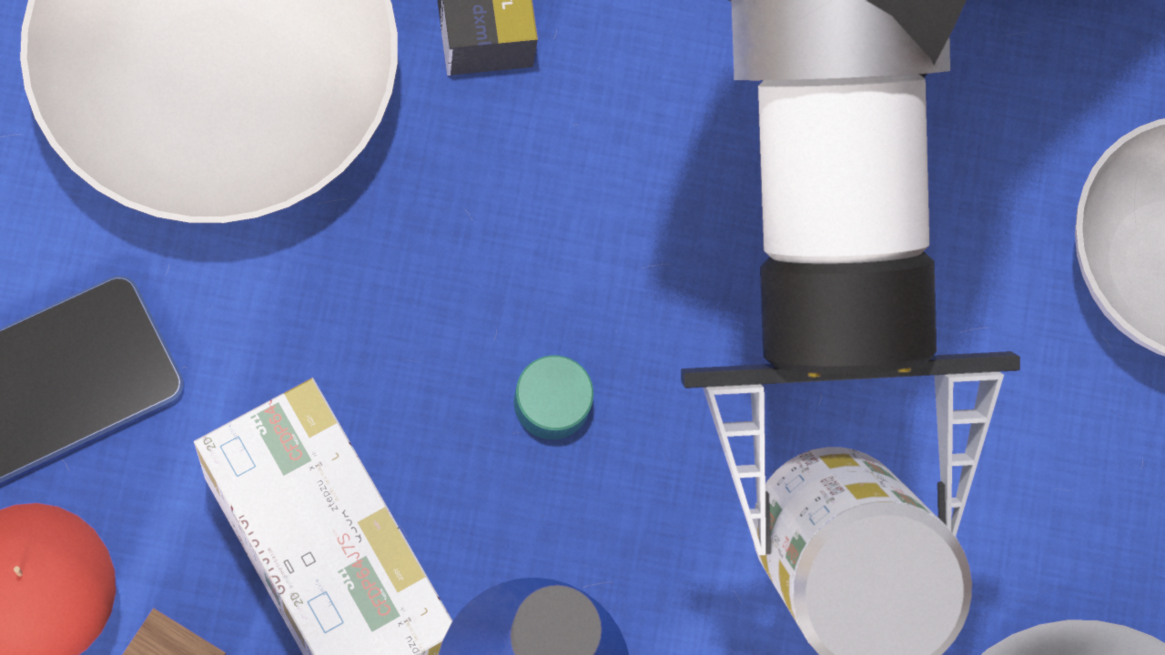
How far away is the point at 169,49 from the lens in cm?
117.1

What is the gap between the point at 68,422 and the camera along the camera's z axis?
1111 mm

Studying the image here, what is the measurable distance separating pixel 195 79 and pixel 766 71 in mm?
393

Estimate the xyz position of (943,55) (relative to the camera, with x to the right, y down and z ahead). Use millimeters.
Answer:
(134, -101, 881)

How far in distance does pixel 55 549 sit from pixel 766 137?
0.37 meters

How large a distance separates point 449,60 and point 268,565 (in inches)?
11.01

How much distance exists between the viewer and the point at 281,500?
1038mm

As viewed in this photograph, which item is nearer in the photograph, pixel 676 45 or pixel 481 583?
pixel 481 583

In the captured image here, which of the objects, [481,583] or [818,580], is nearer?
[818,580]

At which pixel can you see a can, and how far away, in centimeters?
[863, 558], 86.1 centimeters

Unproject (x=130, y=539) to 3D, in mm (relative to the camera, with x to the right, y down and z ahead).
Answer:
(-211, 99, 1107)

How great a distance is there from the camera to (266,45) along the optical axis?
3.859ft

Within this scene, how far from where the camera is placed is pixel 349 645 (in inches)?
40.28

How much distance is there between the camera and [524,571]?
111.9 cm

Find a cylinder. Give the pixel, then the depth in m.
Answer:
[553,397], 1.122 m

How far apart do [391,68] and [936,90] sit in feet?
0.92

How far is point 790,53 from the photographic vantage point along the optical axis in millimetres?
864

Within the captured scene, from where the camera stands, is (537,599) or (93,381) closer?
(537,599)

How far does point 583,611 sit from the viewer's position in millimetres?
812
